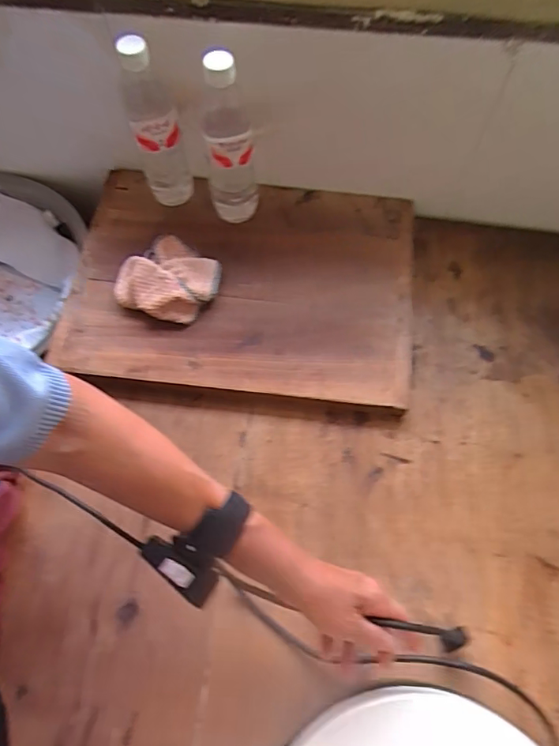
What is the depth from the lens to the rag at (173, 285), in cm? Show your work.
Edge pixels: (126, 258), (205, 304)
Actual size across the line of sight ~ 12.2 cm
Size in the image = sqrt((205 - 126)**2 + (304 - 258)**2) = 91 px
Focal length ~ 500 px
Distance = focal length * actual size / size in the image = 500 * 12.2 / 91 = 67.0 cm
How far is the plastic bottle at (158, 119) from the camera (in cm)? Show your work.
Edge pixels: (128, 33), (179, 206)
Actual size across the line of sight ~ 23.2 cm
Size in the image = sqrt((179 - 128)**2 + (206 - 33)**2) = 180 px
Distance = focal length * actual size / size in the image = 500 * 23.2 / 180 = 64.4 cm
